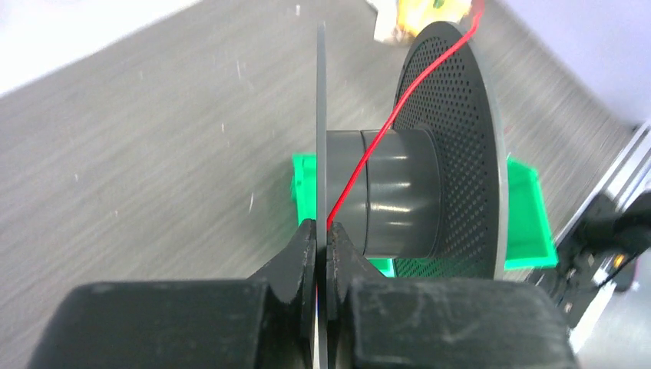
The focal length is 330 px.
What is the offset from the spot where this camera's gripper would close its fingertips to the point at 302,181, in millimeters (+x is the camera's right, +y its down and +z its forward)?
(-26, -24, 270)

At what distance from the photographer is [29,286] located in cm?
39.8

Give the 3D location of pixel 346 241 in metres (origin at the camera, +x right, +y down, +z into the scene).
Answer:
(0.007, 0.019, 0.114)

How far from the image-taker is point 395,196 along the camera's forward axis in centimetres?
17.3

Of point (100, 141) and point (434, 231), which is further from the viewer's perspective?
point (100, 141)

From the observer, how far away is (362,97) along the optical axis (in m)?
0.563

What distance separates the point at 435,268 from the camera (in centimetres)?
16.6

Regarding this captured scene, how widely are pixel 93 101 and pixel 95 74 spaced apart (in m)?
0.045

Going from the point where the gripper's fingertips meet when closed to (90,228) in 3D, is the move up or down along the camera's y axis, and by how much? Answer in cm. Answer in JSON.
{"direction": "down", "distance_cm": 3.7}

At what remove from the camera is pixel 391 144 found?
186 mm

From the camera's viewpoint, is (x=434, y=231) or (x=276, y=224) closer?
(x=434, y=231)

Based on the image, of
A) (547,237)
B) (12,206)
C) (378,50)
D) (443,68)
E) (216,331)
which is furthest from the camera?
(378,50)

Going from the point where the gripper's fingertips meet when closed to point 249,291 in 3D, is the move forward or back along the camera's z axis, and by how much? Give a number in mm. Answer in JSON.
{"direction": "back", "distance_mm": 115}

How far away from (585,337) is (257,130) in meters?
0.614

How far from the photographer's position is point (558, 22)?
2.170 ft

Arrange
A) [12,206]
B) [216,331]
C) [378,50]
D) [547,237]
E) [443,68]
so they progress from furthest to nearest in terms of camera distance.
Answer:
1. [378,50]
2. [547,237]
3. [12,206]
4. [443,68]
5. [216,331]

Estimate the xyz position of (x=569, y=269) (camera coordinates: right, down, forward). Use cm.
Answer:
(40.2, 13.6, 54.0)

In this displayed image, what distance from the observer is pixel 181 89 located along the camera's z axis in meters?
0.502

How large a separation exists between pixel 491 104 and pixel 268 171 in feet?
1.301

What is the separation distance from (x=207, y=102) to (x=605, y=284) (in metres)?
0.713

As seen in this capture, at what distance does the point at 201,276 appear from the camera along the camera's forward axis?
43.9 cm

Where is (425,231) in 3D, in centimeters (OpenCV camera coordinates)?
(5.2, 2.3, 17.2)

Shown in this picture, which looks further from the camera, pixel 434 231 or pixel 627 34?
pixel 627 34

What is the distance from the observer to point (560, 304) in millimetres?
521

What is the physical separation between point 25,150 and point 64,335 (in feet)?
1.824

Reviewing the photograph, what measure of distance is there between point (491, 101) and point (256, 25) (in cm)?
52.5

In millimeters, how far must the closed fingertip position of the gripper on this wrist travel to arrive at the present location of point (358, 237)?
33
